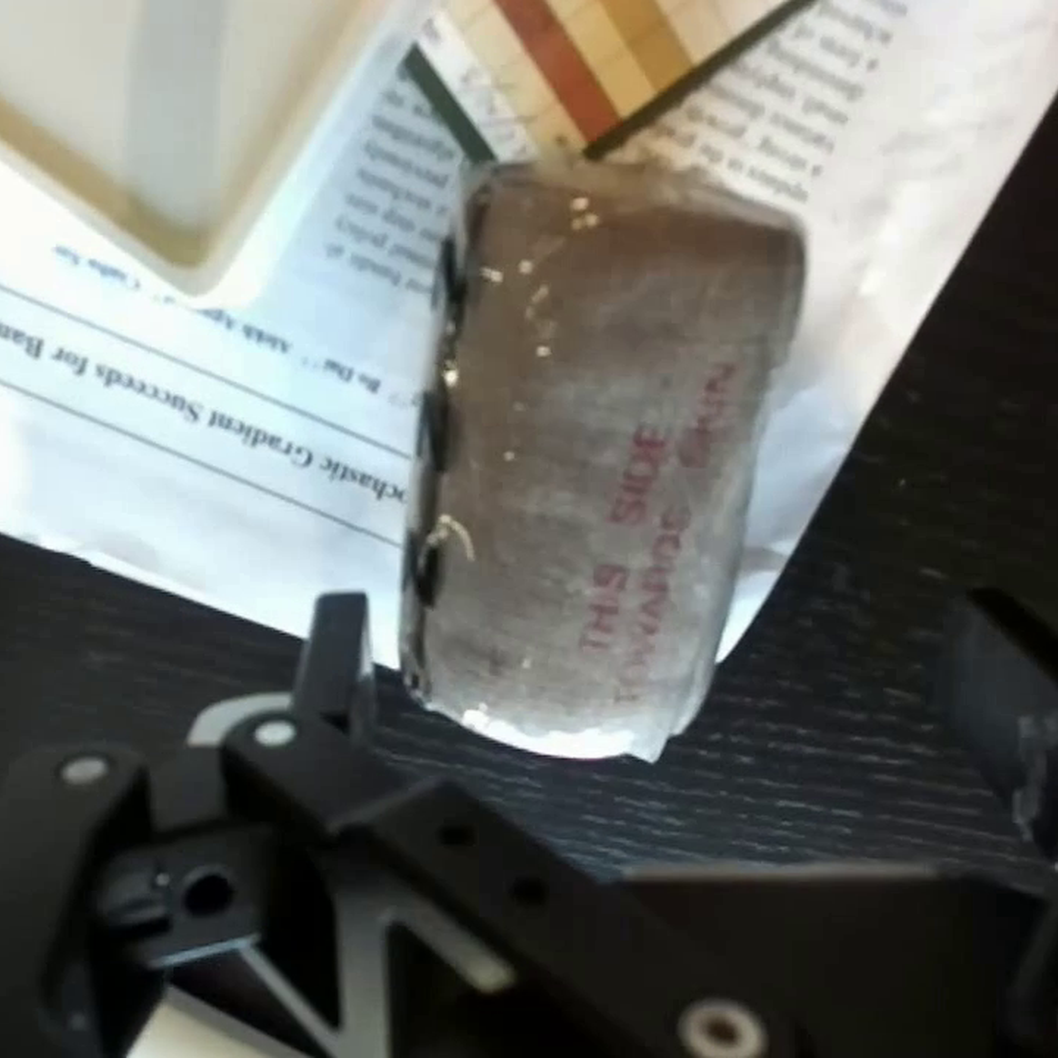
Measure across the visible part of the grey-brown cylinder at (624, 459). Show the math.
True size ≈ 4.8 cm
Edges: (417, 431), (756, 478)
Size in the image = √((756 - 417)² + (478 - 431)²) = 342 px
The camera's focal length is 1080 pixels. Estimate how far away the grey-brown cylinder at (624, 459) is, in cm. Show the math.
Depth = focal length · true size / size in the image = 1080 · 4.8 / 342 = 15.2 cm
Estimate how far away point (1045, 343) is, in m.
0.183
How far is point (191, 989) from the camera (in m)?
0.234
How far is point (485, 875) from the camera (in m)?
0.088
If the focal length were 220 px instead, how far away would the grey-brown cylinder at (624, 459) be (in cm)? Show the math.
Depth = focal length · true size / size in the image = 220 · 4.8 / 342 = 3.1 cm
